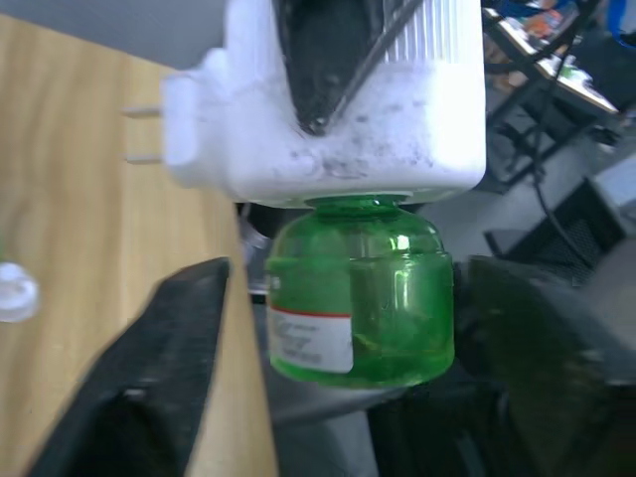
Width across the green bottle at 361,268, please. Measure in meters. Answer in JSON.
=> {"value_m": 0.04}
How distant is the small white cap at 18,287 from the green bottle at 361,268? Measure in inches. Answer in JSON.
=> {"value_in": 11}
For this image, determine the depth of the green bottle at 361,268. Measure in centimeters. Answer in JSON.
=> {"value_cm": 8}
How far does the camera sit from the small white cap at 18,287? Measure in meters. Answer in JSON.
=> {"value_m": 0.26}
